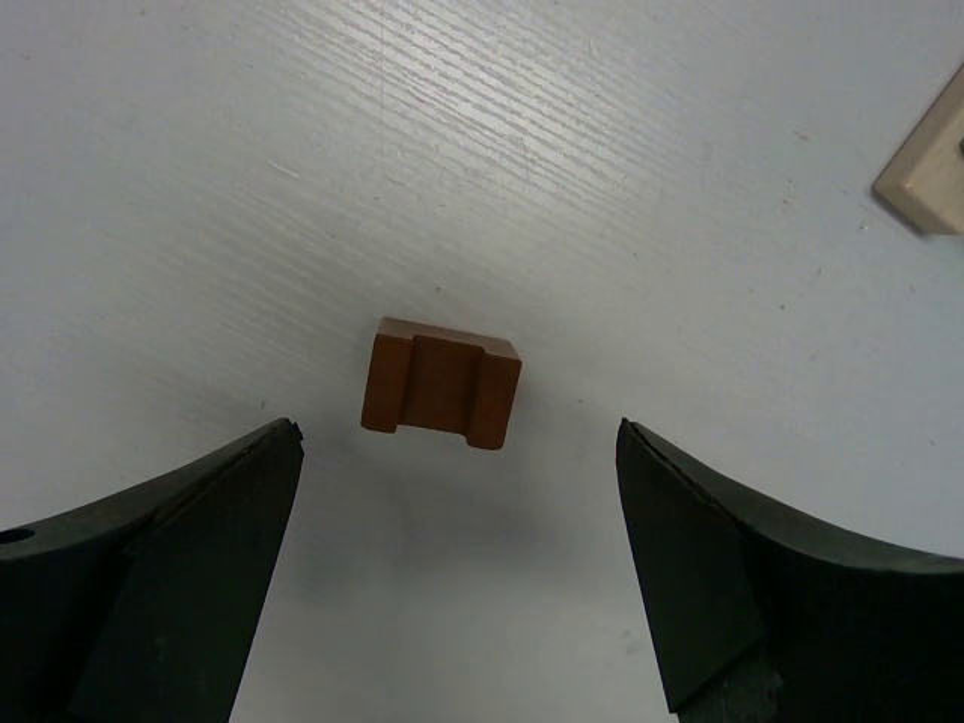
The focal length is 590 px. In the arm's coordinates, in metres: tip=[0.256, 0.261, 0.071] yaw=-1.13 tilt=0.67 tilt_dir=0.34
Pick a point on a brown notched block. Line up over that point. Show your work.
Brown notched block: pixel (442, 381)
Where the gripper would land: (453, 397)
Error right in the image ≈ -0.003 m
Error up in the image ≈ 0.005 m
Image right, in the arm's axes = (cos(yaw), sin(yaw)) = (cos(-1.13), sin(-1.13)) = (0.427, -0.904)
Image up, in the arm's axes = (-sin(yaw), cos(yaw)) = (0.904, 0.427)
Move = error right · image right + error up · image up = -0.003 · (0.427, -0.904) + 0.005 · (0.904, 0.427) = (0.003, 0.005) m
New position = tip + move = (0.256, 0.261) + (0.003, 0.005) = (0.259, 0.266) m
Length of the move = √(0.003² + 0.005²) = 0.006 m
Lined up to begin with (within 0.02 m)? 0.006 < 0.02, so yes
